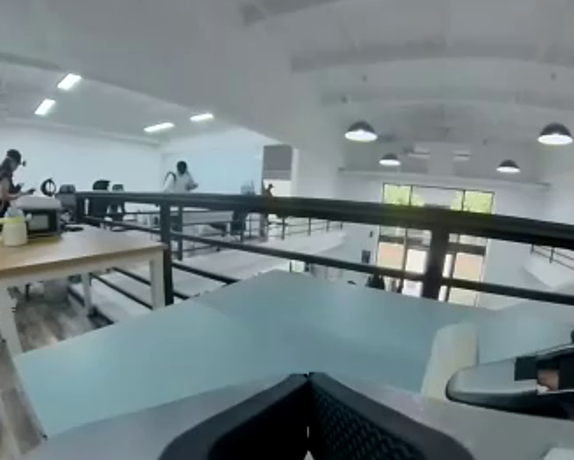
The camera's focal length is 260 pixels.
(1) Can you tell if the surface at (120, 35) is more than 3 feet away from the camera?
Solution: Yes
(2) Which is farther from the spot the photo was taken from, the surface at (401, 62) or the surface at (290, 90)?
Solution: The surface at (290, 90)
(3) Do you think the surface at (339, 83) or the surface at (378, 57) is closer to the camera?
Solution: The surface at (378, 57)
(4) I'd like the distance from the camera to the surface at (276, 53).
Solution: About 12.3 feet
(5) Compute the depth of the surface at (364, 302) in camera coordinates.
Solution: About 2.2 feet
